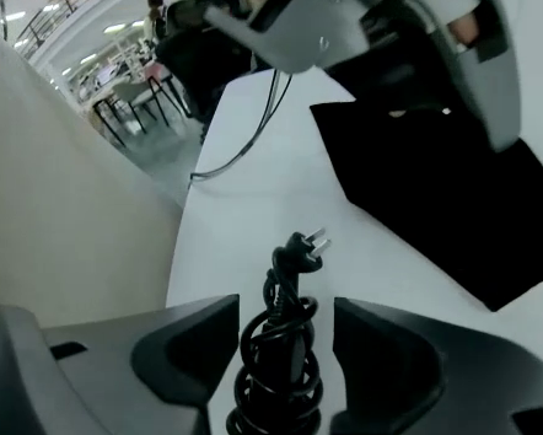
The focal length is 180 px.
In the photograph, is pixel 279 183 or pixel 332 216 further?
pixel 279 183

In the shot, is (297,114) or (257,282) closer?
(257,282)

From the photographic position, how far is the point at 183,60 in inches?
27.62

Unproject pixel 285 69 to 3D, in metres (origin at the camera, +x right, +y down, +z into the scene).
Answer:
(0.005, -0.070, 0.073)

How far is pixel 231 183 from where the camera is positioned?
24.3 centimetres

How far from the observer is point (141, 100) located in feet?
6.581

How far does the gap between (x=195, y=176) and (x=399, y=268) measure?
0.283 metres

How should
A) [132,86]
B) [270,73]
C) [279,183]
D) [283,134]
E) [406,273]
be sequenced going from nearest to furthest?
[406,273] < [279,183] < [283,134] < [270,73] < [132,86]

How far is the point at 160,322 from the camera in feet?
0.185

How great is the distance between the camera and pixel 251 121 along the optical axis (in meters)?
0.317

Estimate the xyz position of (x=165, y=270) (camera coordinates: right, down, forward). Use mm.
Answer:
(-134, 67, 216)

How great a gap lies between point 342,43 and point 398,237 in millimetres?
165

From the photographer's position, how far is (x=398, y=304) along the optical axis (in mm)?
128

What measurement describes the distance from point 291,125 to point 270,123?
0.040 m

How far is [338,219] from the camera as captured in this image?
7.17 inches

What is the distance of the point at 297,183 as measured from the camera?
0.218 m

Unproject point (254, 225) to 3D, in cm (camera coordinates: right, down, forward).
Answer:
(-1.8, 0.9, 20.3)

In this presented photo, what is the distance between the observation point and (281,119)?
0.297 m

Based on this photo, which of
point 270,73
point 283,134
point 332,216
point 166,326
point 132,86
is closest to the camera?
point 166,326

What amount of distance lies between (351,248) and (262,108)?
0.314 m

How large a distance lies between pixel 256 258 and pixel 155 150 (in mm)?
2478

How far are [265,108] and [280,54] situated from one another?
29.8 centimetres

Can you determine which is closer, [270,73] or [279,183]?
[279,183]
